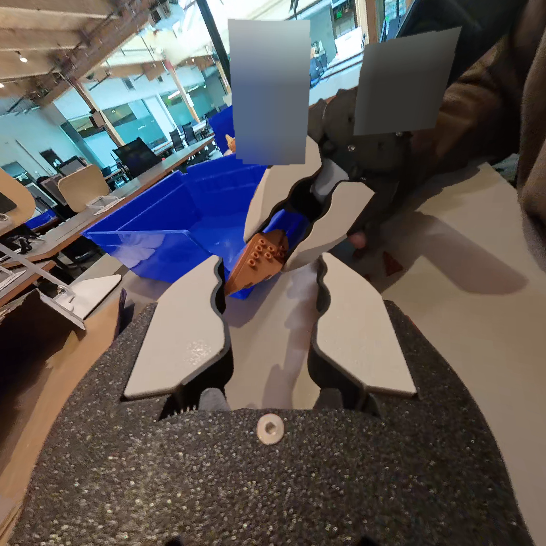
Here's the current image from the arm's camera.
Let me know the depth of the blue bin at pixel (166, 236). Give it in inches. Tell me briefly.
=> 8.1 inches, roughly.
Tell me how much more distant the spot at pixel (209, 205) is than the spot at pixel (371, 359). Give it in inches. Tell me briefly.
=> That's about 15.8 inches.
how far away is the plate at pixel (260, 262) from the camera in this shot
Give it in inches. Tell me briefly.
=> 6.0 inches or so.
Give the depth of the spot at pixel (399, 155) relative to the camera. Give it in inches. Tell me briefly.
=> Its depth is about 6.9 inches.
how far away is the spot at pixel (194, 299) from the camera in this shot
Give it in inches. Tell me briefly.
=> Depth: 3.6 inches.
